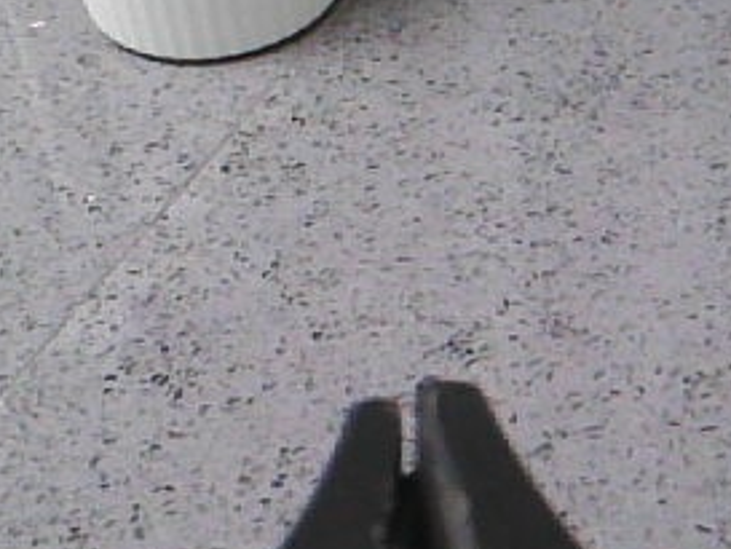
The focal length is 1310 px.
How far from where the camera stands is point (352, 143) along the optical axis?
0.325 m

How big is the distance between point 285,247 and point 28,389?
0.063 metres

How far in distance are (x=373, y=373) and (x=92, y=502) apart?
0.060 meters

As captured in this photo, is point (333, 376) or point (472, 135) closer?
point (333, 376)

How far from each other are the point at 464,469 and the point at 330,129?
0.779 ft

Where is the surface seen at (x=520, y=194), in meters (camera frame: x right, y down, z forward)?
(0.037, -0.019, 0.307)

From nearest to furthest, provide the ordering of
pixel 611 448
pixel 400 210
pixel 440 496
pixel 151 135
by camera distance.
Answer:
pixel 440 496
pixel 611 448
pixel 400 210
pixel 151 135

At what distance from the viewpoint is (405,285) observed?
290 millimetres

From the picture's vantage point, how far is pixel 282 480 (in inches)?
10.12

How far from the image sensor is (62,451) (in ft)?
0.877

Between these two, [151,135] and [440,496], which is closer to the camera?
[440,496]

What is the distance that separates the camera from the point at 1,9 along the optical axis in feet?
1.256

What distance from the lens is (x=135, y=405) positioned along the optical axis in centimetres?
27.4

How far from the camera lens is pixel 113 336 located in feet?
0.942

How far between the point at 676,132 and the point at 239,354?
12.0 centimetres

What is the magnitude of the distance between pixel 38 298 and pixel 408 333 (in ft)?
0.275

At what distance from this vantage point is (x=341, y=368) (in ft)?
0.903

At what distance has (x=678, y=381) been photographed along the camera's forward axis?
26.5 cm

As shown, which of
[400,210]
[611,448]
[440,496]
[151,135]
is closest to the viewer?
[440,496]

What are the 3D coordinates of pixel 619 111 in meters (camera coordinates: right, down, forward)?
(0.064, -0.041, 0.325)

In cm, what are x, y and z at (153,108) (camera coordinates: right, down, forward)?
(-5.5, -4.3, 34.3)

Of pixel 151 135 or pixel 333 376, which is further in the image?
pixel 151 135

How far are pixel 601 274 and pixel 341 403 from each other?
6.4 centimetres
